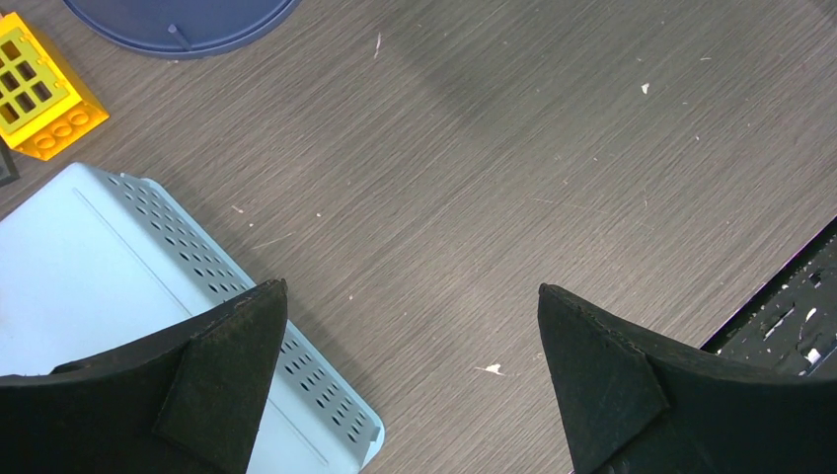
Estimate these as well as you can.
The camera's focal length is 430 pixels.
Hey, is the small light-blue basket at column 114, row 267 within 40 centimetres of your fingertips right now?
Yep

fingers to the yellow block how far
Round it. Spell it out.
Thirty-five centimetres

